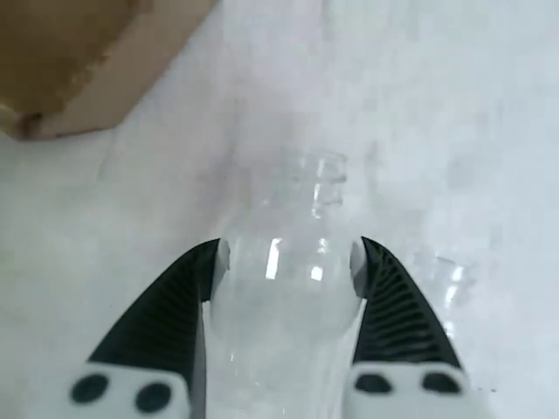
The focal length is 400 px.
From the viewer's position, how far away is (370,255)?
0.122m

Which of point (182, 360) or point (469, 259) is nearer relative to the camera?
point (182, 360)

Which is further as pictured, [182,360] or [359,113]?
[359,113]

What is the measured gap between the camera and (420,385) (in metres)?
0.074

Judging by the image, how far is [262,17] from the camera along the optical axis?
0.127m

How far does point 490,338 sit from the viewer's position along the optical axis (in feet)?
0.503

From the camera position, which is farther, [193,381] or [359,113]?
[359,113]

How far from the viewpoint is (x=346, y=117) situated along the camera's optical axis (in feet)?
0.440

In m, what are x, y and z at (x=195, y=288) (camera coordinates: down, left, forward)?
(0.023, 0.022, 0.108)

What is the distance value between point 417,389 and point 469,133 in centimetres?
9.5

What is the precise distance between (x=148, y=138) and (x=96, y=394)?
86 millimetres

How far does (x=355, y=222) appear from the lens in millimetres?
142

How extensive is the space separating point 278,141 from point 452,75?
0.061 m

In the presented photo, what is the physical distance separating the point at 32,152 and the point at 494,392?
19.6 cm

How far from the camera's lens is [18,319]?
15.0 cm

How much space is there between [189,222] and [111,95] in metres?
0.053

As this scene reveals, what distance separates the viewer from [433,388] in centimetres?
7.4

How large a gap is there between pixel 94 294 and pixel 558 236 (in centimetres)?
17.2

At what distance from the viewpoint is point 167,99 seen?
0.132m

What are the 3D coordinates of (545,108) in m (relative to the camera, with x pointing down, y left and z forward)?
(-0.033, -0.091, 0.134)

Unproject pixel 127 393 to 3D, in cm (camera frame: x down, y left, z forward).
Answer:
(3.4, 2.6, 7.1)
